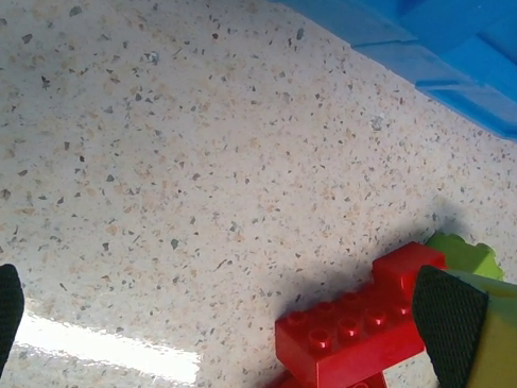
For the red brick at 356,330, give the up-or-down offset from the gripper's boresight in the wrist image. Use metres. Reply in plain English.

That's 0.09 meters down, gripper frame.

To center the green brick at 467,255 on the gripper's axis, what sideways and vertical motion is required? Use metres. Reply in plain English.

Go 0.13 meters right and 0.08 meters down.

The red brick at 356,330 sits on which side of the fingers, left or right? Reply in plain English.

Right, judging by the image.

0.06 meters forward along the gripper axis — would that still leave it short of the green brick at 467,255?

Yes.

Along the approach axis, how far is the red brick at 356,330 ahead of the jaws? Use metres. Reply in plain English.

Close to 0.06 meters.

